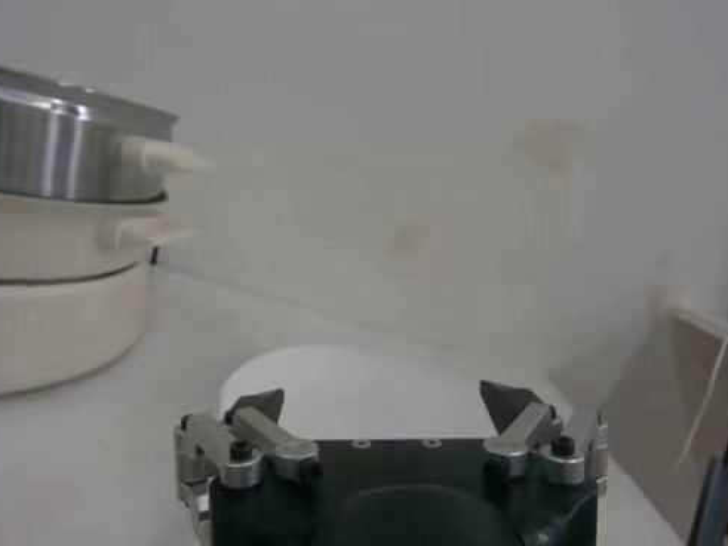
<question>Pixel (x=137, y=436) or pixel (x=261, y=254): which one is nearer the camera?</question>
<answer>pixel (x=137, y=436)</answer>
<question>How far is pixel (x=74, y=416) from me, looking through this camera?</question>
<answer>about 0.351 m</answer>
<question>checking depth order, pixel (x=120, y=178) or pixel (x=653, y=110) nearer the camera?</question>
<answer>pixel (x=120, y=178)</answer>
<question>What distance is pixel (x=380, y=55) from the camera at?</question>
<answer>about 0.671 m</answer>
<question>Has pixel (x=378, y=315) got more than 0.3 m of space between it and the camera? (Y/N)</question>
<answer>Y</answer>
